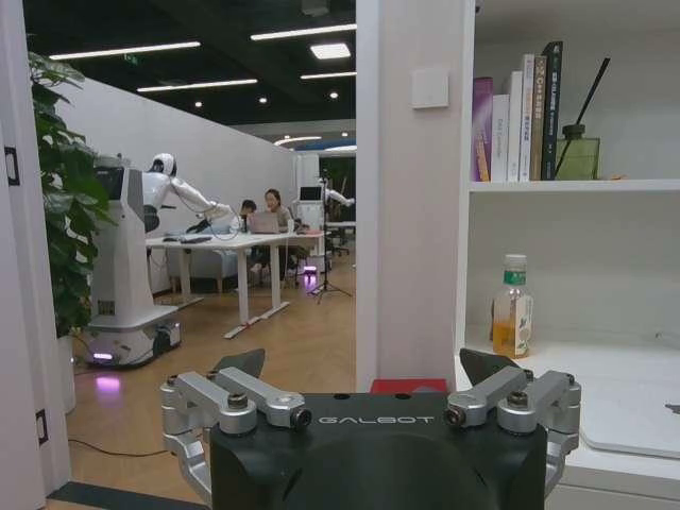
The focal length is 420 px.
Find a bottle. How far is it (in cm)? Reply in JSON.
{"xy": [513, 305], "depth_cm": 80.6}
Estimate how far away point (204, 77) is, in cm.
671.1
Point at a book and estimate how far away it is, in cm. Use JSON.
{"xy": [502, 101], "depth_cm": 81.5}
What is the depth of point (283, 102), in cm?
665.8
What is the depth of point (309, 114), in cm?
660.2
